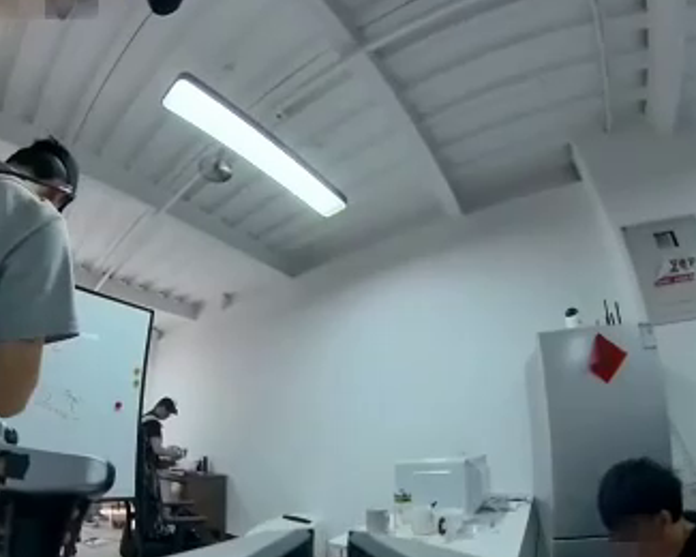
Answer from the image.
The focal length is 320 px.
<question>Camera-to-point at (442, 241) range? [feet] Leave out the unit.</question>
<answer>8.3</answer>
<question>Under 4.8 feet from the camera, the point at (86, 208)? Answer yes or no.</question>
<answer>No</answer>
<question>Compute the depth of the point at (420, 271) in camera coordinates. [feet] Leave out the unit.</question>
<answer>8.3</answer>
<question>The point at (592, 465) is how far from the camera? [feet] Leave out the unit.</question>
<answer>3.1</answer>
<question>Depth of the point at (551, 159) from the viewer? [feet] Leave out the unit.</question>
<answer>7.4</answer>
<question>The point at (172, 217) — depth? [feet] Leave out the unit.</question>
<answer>8.0</answer>
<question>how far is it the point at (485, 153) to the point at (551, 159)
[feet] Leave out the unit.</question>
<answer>1.7</answer>
